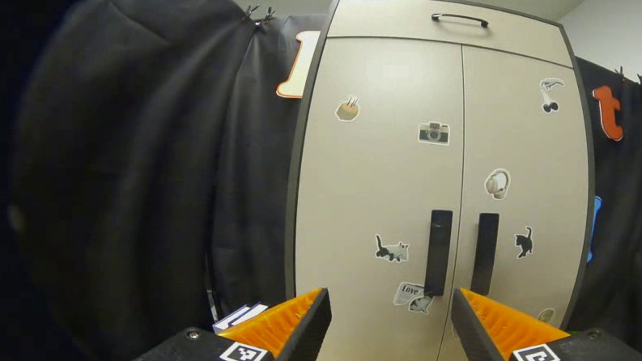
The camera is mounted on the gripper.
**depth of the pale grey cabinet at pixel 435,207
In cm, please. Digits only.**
32.6

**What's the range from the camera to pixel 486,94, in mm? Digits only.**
316

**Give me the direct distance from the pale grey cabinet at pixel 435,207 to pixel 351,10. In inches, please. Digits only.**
18.6

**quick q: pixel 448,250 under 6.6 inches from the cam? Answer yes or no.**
No

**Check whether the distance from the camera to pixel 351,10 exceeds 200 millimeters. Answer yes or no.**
Yes

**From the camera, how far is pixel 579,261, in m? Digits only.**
0.239

